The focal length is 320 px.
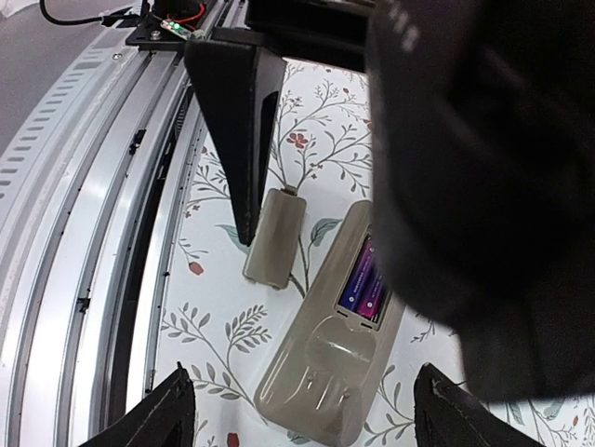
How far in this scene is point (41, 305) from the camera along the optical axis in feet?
0.405

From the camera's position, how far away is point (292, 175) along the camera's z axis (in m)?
0.207

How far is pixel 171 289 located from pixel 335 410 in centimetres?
9.6

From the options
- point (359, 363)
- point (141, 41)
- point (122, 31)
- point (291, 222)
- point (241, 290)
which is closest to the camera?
point (359, 363)

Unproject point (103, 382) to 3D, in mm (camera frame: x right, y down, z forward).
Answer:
(-94, 77, 119)

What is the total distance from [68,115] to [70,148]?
43 millimetres

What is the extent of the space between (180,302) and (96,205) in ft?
0.269

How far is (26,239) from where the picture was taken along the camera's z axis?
13.7 cm

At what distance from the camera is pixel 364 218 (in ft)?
0.568

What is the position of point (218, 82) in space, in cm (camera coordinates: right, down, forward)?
(-2.3, -3.9, 8.1)

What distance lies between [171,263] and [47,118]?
17.2cm

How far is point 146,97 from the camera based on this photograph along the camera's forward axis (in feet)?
0.737

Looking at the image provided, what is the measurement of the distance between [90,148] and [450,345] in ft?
0.868

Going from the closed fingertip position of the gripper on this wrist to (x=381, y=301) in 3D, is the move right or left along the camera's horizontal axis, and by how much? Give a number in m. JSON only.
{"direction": "right", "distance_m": 0.039}

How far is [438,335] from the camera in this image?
0.163 metres

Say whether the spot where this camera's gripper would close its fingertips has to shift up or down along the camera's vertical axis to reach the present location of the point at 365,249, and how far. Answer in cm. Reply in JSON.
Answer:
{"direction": "up", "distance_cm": 3.8}

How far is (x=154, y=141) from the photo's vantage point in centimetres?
20.1

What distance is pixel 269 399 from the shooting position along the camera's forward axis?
0.371 ft

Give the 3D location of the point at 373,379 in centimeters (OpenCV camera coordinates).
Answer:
(3.3, 6.9, 12.5)

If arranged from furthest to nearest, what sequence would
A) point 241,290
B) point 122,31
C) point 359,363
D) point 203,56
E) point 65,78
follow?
point 122,31 → point 65,78 → point 241,290 → point 359,363 → point 203,56

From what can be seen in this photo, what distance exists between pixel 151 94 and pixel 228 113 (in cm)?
18.8

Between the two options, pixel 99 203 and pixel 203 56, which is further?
pixel 99 203

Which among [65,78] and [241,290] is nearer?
[241,290]

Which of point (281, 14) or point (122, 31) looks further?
point (122, 31)

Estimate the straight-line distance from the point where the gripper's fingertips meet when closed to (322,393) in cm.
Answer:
2.9

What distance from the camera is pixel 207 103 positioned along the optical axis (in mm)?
85

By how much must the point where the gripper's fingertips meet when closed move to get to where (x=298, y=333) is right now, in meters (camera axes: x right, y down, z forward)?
(-0.001, -0.004, 0.037)
